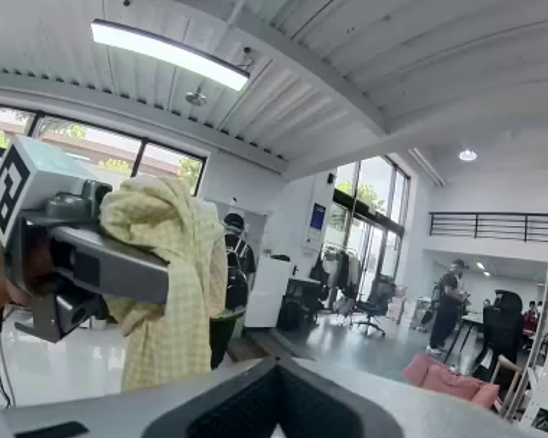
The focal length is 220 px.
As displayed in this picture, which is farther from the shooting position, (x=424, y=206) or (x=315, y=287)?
(x=424, y=206)

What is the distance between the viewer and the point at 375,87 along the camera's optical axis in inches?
67.64

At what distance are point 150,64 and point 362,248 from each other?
5.50 m

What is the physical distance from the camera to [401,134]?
188.0 cm

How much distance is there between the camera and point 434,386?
988mm

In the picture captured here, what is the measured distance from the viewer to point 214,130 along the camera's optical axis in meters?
3.13

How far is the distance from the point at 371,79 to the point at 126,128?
310.2cm

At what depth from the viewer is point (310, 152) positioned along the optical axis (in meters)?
3.12

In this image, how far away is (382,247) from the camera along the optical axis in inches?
228.27

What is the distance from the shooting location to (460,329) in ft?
7.78

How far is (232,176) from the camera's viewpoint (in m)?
3.37

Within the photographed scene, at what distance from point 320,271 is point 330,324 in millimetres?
1073

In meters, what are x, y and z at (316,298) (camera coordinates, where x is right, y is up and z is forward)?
(0.819, -1.521, 3.915)

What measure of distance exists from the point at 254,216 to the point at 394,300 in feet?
15.24

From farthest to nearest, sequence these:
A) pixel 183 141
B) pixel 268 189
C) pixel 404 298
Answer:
pixel 404 298 > pixel 268 189 > pixel 183 141

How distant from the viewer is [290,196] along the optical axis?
3890mm

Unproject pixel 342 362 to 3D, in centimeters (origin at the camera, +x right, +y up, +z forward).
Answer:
(85.4, -175.2, 225.0)

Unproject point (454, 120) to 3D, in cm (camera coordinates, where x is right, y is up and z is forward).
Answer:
(145.5, 85.9, 142.5)

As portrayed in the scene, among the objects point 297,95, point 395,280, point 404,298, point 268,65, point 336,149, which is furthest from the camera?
point 395,280

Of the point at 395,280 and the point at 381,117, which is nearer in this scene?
the point at 381,117

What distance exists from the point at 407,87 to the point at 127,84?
9.706 feet

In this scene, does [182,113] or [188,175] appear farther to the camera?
[188,175]

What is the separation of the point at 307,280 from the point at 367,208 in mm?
2919
